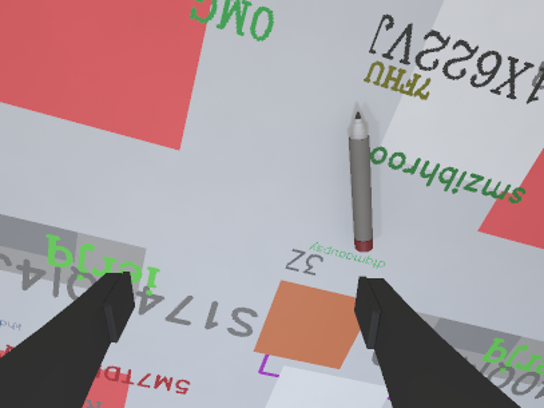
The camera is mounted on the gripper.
farther item, the point at (457, 142) vs the point at (471, 261) = point at (471, 261)
camera range to the marker at (361, 186) (cm) = 25.1
the point at (318, 139) camera range (cm) = 24.9
the point at (398, 2) z-depth (cm) = 22.1
